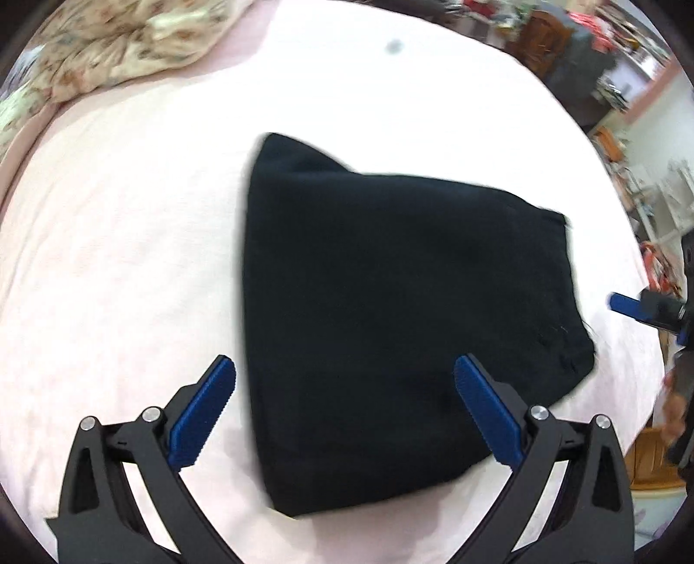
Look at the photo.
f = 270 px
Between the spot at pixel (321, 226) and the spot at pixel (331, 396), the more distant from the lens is the spot at pixel (321, 226).
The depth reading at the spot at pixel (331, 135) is 236mm.
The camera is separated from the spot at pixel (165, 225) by 174mm.
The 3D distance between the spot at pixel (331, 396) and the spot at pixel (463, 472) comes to 128mm.
